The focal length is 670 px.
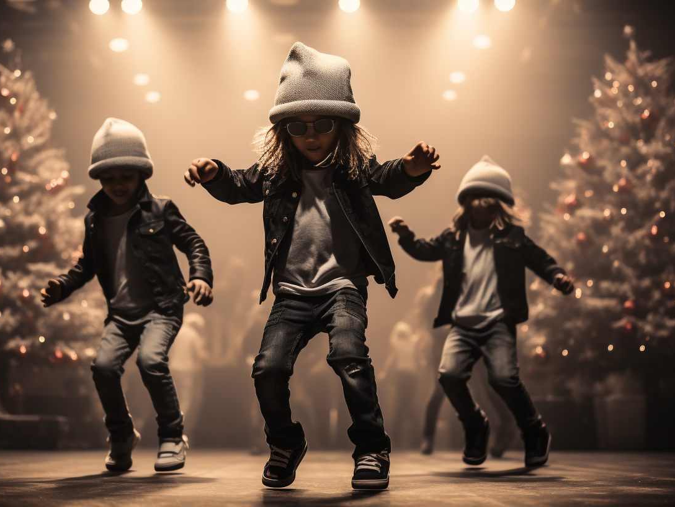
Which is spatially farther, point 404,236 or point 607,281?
point 607,281

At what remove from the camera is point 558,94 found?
9.96m

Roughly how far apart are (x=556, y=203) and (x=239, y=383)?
5.57 m

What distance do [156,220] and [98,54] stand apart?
6.68m

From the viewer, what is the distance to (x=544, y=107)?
1004cm

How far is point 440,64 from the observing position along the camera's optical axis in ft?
29.9

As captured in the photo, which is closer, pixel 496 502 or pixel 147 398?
pixel 496 502

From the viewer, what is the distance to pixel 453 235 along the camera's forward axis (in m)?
4.10

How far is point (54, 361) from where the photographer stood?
6354 mm

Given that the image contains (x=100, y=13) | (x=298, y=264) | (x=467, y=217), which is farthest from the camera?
(x=100, y=13)

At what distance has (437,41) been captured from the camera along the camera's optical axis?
29.2ft

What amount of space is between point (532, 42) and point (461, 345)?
21.4 ft

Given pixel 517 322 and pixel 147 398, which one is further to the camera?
pixel 147 398

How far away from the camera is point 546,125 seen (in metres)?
10.1

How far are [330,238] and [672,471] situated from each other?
206 cm

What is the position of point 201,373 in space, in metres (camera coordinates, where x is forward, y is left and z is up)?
(7.49, 1.54, -1.35)

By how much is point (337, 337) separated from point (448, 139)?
7929mm

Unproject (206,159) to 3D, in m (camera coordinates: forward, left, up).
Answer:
(2.57, 0.51, 0.36)

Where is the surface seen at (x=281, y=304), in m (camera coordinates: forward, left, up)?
(2.57, 0.22, -0.20)

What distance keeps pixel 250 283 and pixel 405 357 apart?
6.89ft

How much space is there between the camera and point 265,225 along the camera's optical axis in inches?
106

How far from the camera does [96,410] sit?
21.2 ft

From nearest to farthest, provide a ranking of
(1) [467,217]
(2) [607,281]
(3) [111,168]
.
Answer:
(3) [111,168] → (1) [467,217] → (2) [607,281]
